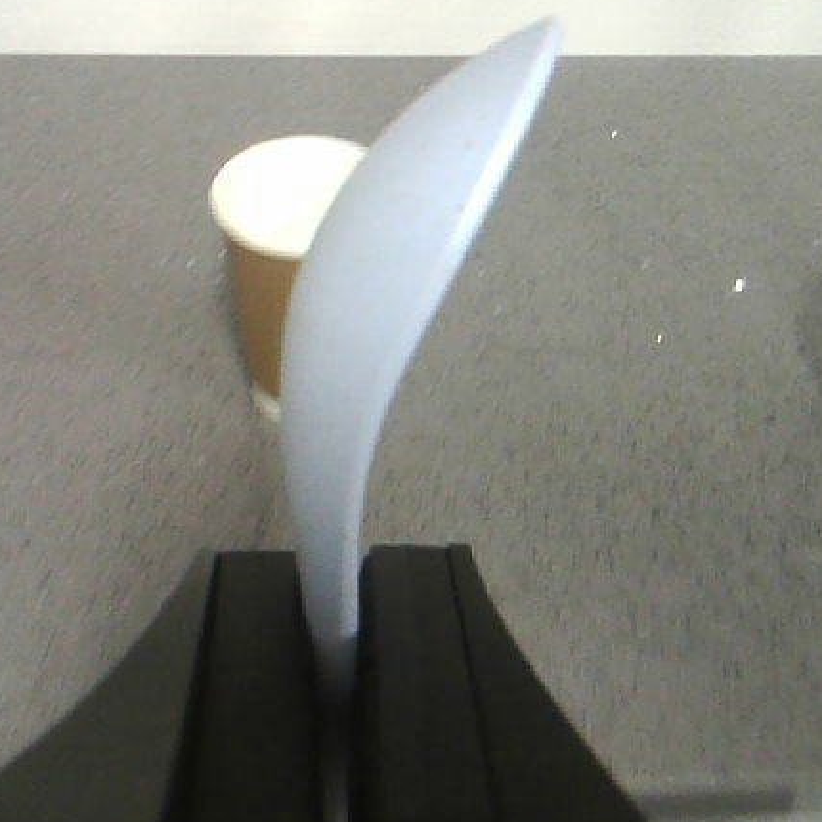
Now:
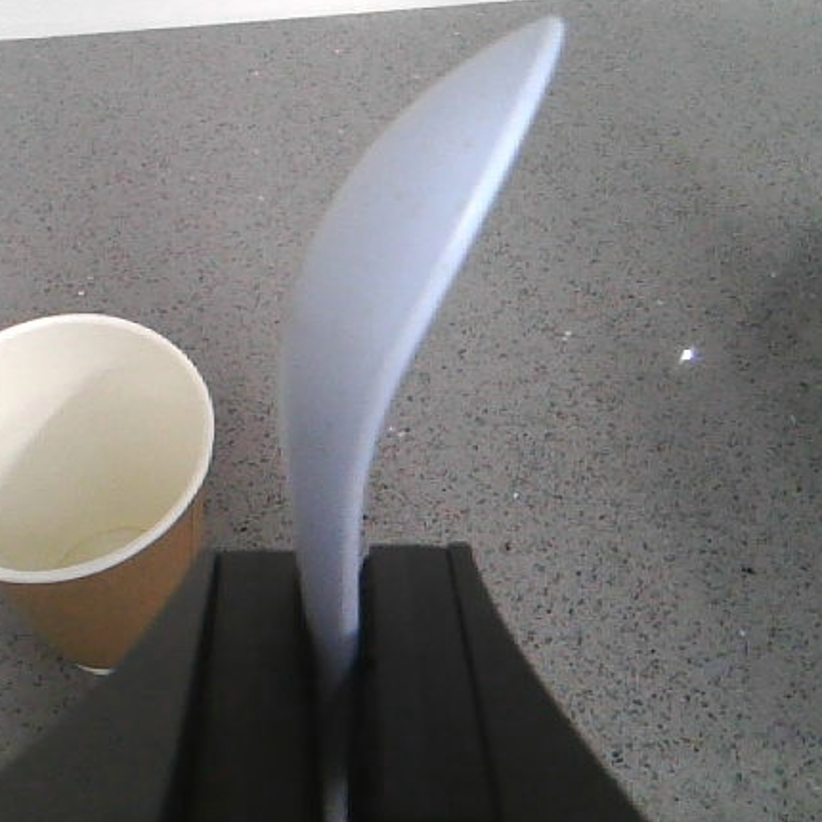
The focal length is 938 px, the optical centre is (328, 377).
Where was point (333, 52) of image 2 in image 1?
hidden
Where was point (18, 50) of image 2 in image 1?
[249, 65]
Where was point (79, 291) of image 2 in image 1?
hidden
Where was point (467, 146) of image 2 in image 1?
moved
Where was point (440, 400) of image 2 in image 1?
[542, 292]
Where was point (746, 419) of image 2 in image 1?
[779, 325]
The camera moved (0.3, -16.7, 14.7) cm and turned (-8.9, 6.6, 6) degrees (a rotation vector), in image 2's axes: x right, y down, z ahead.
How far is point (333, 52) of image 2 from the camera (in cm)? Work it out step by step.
In image 1: hidden, so can't triangulate
Depth ≈ 58.8 cm
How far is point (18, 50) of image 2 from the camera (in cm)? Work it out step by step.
In image 1: (249, 65)
Lens distortion: small
With the camera's turn undone = (249, 65) rotated by (8.9, -6.6, -6) degrees = (86, -98)
Disparity in y = -98 - 50 = -148 px
Pixels from centre = -98 - 377 = -475 px
Depth = (focal length * move down - pixels from centre * move ahead) / disparity = (938 * (-16.7) - (-475) * 14.7) / (-148) = (-15664.6 - (-6982.5)) / (-148) = -8682.1 / (-148) = 58.7 cm
